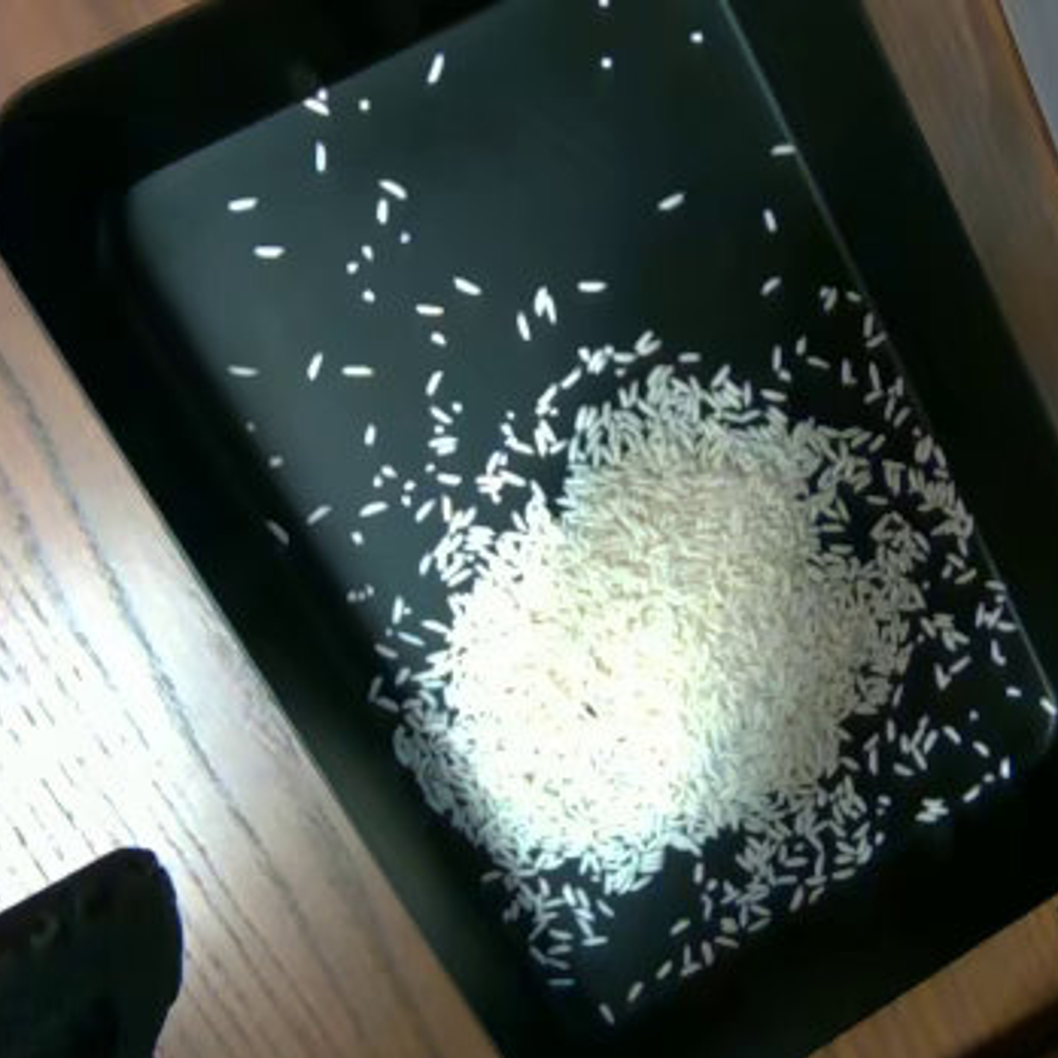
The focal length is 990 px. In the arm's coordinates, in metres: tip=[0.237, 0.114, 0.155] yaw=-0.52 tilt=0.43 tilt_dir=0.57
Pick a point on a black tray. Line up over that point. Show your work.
Black tray: at (104, 171)
Where the gripper would land: (488, 632)
Offset right in the picture ≈ -0.086 m
Offset up in the picture ≈ 0.106 m
Picture right, in the arm's axes = (cos(yaw), sin(yaw)) = (cos(-0.52), sin(-0.52)) = (0.868, -0.497)
Picture up, in the arm's axes = (-sin(yaw), cos(yaw)) = (0.497, 0.868)
Move = offset right × picture right + offset up × picture up = -0.086 × (0.868, -0.497) + 0.106 × (0.497, 0.868) = (-0.022, 0.135) m
Goal = tip + move = (0.237, 0.114) + (-0.022, 0.135) = (0.215, 0.249) m
Distance to move = √((-0.022)² + 0.135²) = 0.137 m
Lined up before the move (within 0.02 m)? 0.137 ≥ 0.02, so no
